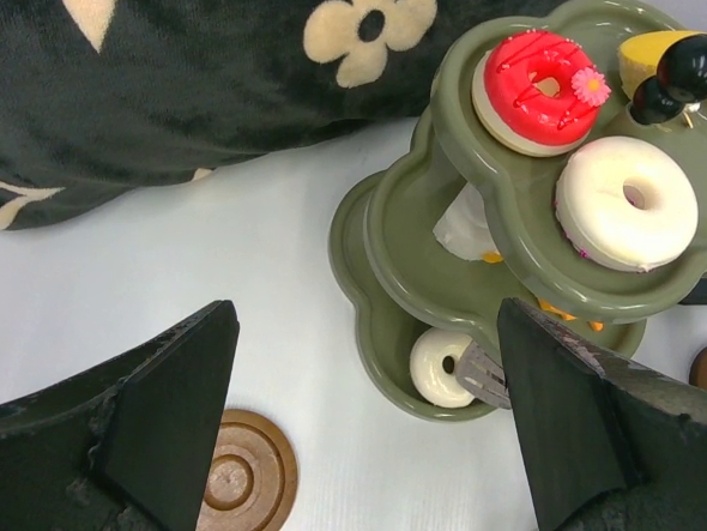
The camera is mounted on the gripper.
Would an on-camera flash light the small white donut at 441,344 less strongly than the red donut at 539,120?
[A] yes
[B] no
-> [A]
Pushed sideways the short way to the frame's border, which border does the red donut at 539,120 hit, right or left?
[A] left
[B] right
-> [B]
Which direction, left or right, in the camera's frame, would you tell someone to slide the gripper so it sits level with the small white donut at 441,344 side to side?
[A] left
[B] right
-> [B]
